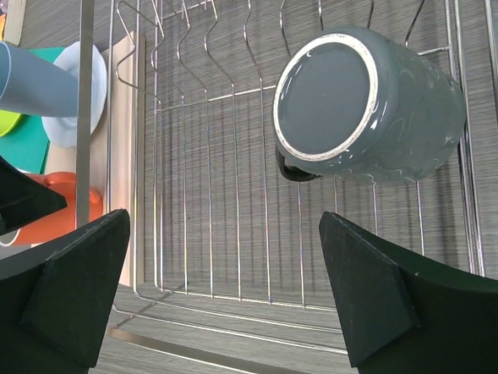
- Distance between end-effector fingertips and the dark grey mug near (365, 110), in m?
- 0.089 m.
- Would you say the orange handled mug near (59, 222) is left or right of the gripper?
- Left.
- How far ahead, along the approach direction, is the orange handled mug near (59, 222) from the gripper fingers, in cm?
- 11.7 cm.
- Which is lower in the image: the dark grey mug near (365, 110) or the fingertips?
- The fingertips.
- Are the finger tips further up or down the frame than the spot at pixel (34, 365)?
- Up.
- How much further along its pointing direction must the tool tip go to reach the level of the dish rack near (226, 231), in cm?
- 9.6 cm.
